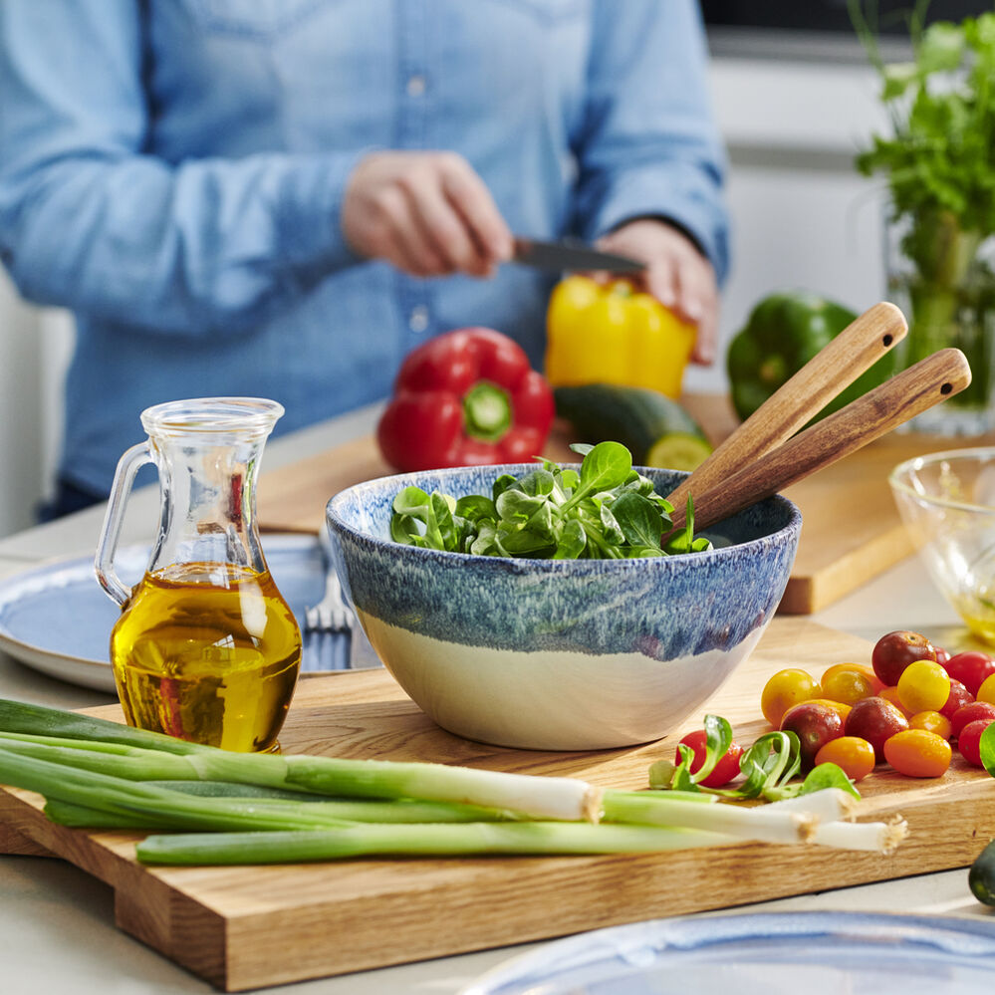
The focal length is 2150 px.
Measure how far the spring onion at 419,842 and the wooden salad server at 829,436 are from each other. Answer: It comes to 28.2 cm.
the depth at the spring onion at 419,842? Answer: 88.1 cm, roughly.
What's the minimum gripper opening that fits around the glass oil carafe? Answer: Close to 7.5 cm.
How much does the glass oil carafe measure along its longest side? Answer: around 15.5 cm
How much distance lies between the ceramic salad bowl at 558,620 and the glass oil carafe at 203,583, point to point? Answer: About 16.1 cm.
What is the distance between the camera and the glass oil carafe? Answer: About 96.7 cm from the camera.
